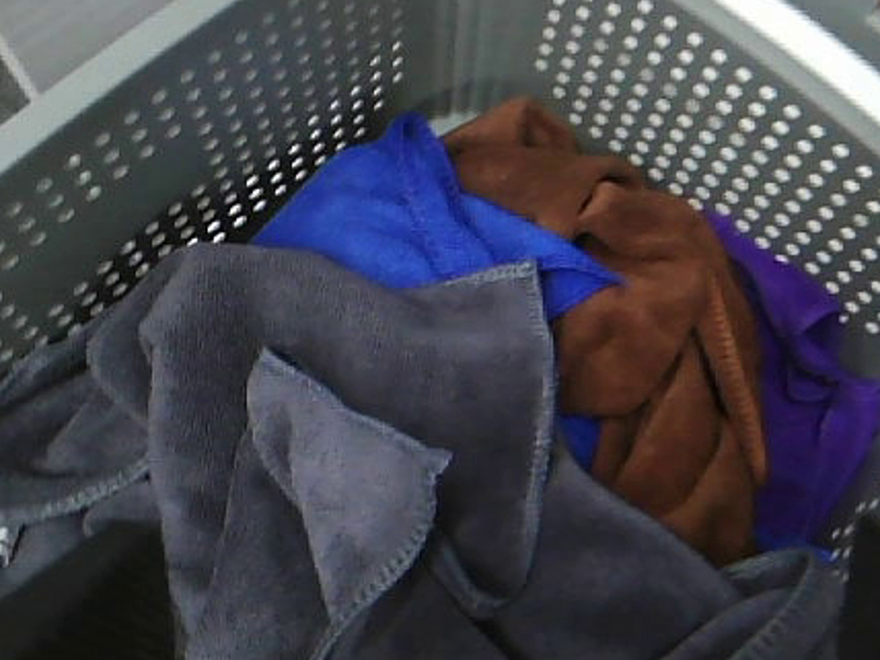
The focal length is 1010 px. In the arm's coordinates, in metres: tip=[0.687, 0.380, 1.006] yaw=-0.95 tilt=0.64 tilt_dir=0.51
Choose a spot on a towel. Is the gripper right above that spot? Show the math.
Towel: at (410, 556)
Where the gripper would land: (432, 603)
Offset right in the image ≈ -0.008 m
Offset up in the image ≈ 0.011 m
Image right, in the arm's axes = (cos(yaw), sin(yaw)) = (cos(-0.95), sin(-0.95)) = (0.582, -0.813)
Image up, in the arm's axes = (-sin(yaw), cos(yaw)) = (0.813, 0.582)
Move = offset right × image right + offset up × image up = -0.008 × (0.582, -0.813) + 0.011 × (0.813, 0.582) = (0.004, 0.013) m
New position = tip + move = (0.687, 0.380) + (0.004, 0.013) = (0.691, 0.393) m
Length of the move = √(0.004² + 0.013²) = 0.014 m
Lined up (within 0.02 m)? 0.014 < 0.02, so yes
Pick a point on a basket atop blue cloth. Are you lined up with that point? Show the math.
Basket atop blue cloth: at (387, 216)
Where the gripper would land: (432, 603)
Offset right in the image ≈ -0.020 m
Offset up in the image ≈ 0.130 m
Image right, in the arm's axes = (cos(yaw), sin(yaw)) = (cos(-0.95), sin(-0.95)) = (0.582, -0.813)
Image up, in the arm's axes = (-sin(yaw), cos(yaw)) = (0.813, 0.582)
Move = offset right × image right + offset up × image up = -0.020 × (0.582, -0.813) + 0.130 × (0.813, 0.582) = (0.094, 0.092) m
New position = tip + move = (0.687, 0.380) + (0.094, 0.092) = (0.781, 0.472) m
Length of the move = √(0.094² + 0.092²) = 0.132 m
Lined up (within 0.02 m)? 0.132 ≥ 0.02, so no
